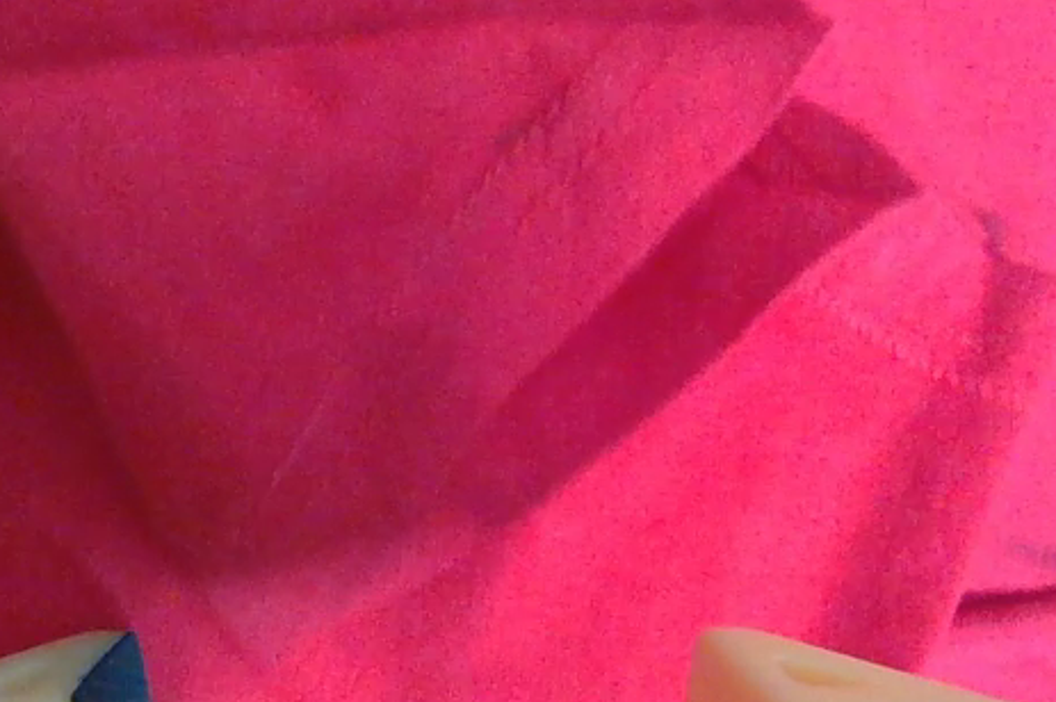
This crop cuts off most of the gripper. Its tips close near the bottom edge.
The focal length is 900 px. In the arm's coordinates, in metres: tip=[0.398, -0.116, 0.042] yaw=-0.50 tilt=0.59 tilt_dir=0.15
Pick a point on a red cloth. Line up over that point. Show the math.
Red cloth: at (299, 242)
Where the gripper would land: (353, 622)
Offset right in the image ≈ -0.008 m
Offset up in the image ≈ 0.046 m
Image right, in the arm's axes = (cos(yaw), sin(yaw)) = (cos(-0.50), sin(-0.50)) = (0.878, -0.479)
Image up, in the arm's axes = (-sin(yaw), cos(yaw)) = (0.479, 0.878)
Move = offset right · image right + offset up · image up = -0.008 · (0.878, -0.479) + 0.046 · (0.479, 0.878) = (0.015, 0.044) m
Goal = tip + move = (0.398, -0.116) + (0.015, 0.044) = (0.413, -0.072) m
Length of the move = √(0.015² + 0.044²) = 0.046 m
Lined up to begin with (within 0.02 m)? 0.046 ≥ 0.02, so no
